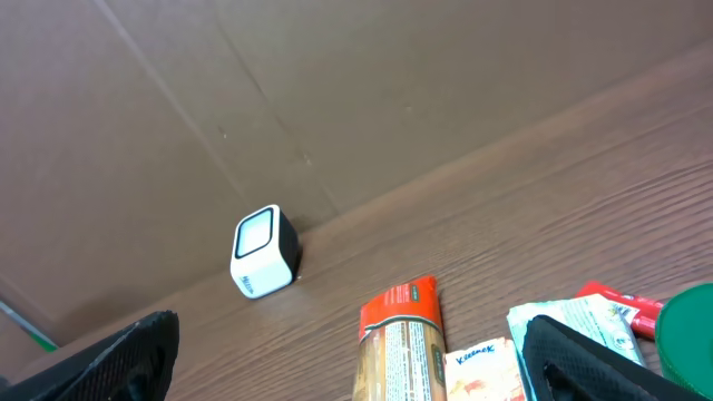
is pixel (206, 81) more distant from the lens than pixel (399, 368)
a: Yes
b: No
a
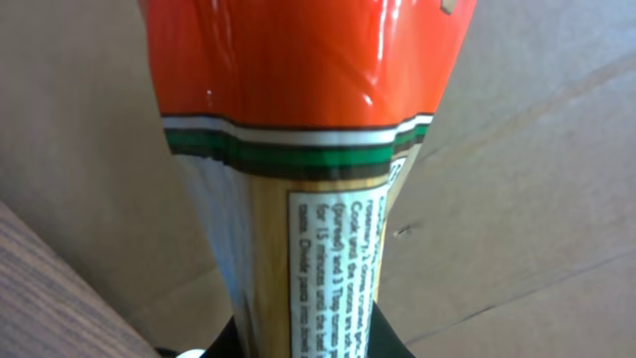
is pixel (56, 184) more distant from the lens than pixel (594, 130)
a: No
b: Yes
b
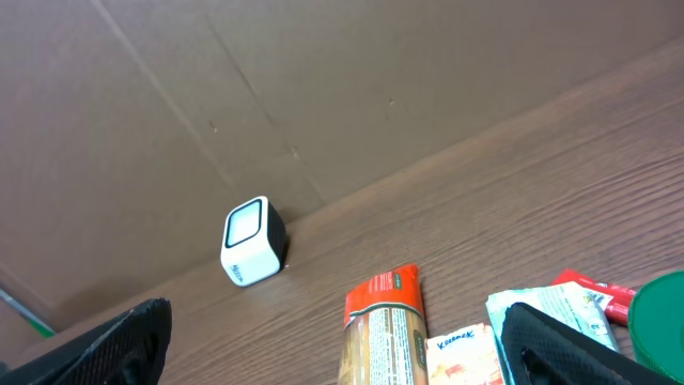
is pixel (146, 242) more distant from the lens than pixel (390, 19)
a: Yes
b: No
a
